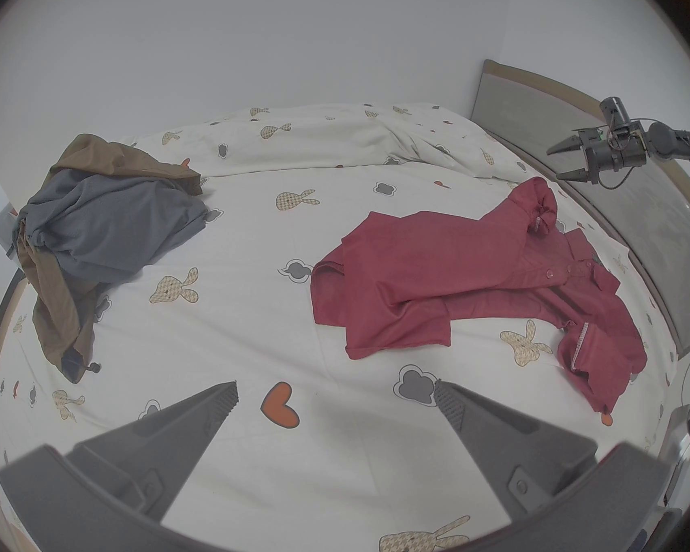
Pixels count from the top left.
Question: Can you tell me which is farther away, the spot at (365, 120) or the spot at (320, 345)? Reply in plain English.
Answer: It would be the spot at (365, 120).

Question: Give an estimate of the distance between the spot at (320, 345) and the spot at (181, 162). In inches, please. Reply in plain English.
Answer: 26.5 inches

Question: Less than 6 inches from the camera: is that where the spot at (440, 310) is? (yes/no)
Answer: No.

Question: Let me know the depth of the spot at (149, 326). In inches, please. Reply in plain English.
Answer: Its depth is about 7.9 inches.

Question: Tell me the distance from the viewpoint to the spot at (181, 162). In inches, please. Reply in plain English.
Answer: About 18.8 inches.

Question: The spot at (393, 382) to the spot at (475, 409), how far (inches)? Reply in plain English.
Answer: 5.5 inches or so.

